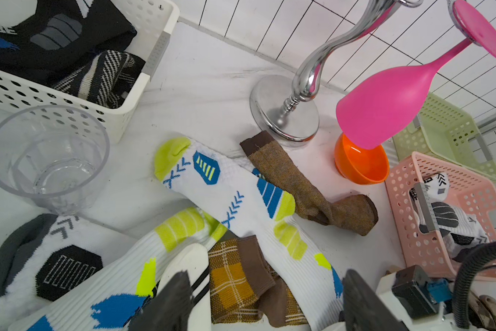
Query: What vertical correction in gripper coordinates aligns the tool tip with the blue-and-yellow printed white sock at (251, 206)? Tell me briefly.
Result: Shift 6 inches down.
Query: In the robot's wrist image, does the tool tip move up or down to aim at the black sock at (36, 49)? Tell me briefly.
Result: Direction: up.
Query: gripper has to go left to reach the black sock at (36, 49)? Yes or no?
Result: yes
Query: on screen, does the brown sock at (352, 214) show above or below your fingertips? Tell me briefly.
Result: The brown sock at (352, 214) appears above the fingertips in the photo.
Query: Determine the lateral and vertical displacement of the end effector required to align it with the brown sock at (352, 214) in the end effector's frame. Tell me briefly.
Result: Shift 6 inches right and 8 inches down.
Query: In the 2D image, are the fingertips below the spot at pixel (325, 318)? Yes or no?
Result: No.
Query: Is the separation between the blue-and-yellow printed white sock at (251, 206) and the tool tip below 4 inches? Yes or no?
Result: no
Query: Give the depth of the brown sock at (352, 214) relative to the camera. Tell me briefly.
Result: Its depth is about 16 inches.
